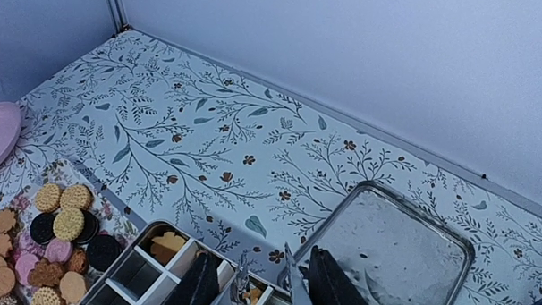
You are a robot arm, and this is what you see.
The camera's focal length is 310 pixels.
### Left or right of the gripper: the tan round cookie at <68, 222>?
left

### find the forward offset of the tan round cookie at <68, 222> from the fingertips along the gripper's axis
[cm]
16.0cm

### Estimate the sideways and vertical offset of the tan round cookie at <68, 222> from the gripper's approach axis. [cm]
left 23.8cm, then down 17.3cm

